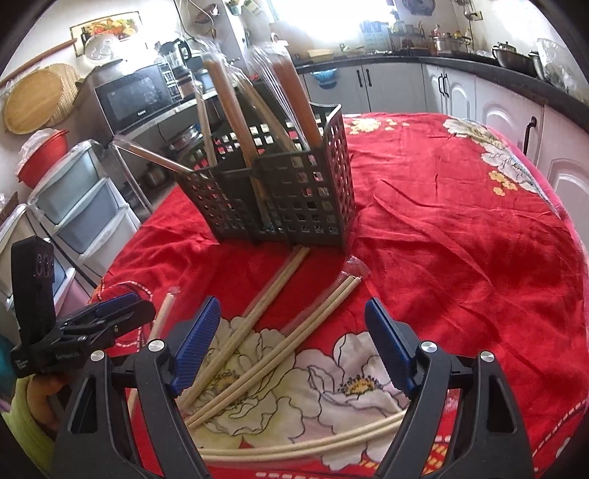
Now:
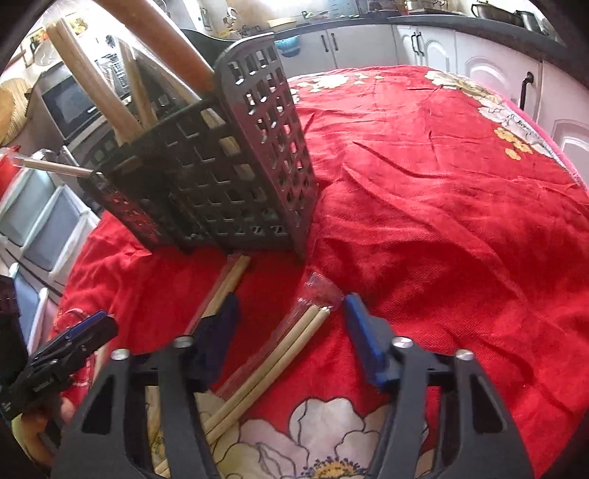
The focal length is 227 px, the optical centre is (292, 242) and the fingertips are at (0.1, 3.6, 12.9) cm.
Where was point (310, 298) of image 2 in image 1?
[348, 271]
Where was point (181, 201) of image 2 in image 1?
[272, 204]
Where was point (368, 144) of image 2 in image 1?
[391, 182]
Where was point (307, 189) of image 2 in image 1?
[350, 209]
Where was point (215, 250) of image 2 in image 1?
[281, 243]
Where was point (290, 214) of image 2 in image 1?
[342, 221]
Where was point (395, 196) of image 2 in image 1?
[406, 216]
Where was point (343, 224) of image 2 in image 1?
[371, 229]
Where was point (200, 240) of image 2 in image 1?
[272, 234]
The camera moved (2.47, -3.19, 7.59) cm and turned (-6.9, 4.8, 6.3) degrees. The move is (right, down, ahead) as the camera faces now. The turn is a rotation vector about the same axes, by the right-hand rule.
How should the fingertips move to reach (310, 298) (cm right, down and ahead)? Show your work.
In image 1: (348, 271)
Lens distortion: small
Corrected for the turn = (348, 271) rotated by (6.9, -4.8, -6.3) degrees = (329, 238)
Shift in y = 238 − 298 = -60 px
Pixels from centre = 238 − 242 = -4 px
Depth = (focal length × move down − pixels from centre × move ahead) ÷ shift = (227 × (-3.19) − (-4) × 7.59) ÷ (-60) = (-724.13 − (-30.36)) ÷ (-60) = -693.77 ÷ (-60) = 11.6 cm
Right of the camera = (x − centre x) × depth ÷ focal length = (310 − 292) × 11.6 ÷ 227 = 0.9 cm
Down from the camera = (y − centre y) × depth ÷ focal length = (298 − 242) × 11.6 ÷ 227 = 2.9 cm
From the fingertips = (right, down, depth) − fingertips = (0.9, 2.9, 11.6) − (0.1, 3.6, 12.9) = (0.8, -0.7, -1.3) cm
Is that point where the fingertips would close? maybe
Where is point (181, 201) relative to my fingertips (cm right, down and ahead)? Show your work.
In image 1: (272, 204)
Lens distortion: too large to triangulate
Estimated depth ≈ 12.3 cm
Right of the camera ≈ -6.7 cm
Down from the camera ≈ -2.4 cm
From the fingertips = (right, down, depth) − fingertips = (-6.7, -2.4, 12.3) − (0.1, 3.6, 12.9) = (-6.8, -6.0, -0.6) cm
Is that point where the fingertips would close? no
